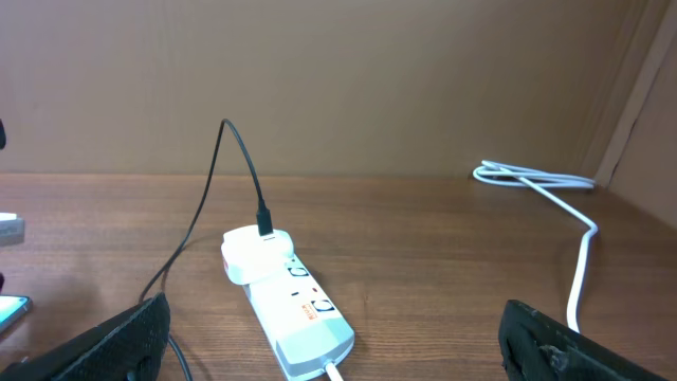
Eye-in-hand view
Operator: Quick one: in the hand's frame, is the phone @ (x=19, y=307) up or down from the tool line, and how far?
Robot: Shift 16.3 cm down.
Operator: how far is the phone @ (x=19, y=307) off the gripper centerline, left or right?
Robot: It comes to 29.8 cm left.
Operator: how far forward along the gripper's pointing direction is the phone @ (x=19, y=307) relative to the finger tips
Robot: Roughly 17.1 cm.
